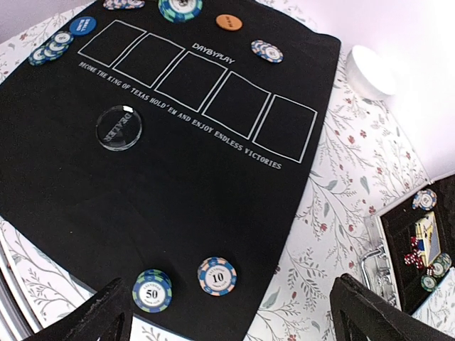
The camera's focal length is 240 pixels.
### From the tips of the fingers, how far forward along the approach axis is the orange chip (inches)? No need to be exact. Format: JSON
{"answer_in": 16}

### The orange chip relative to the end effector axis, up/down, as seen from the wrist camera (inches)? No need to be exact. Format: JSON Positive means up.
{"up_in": 6}

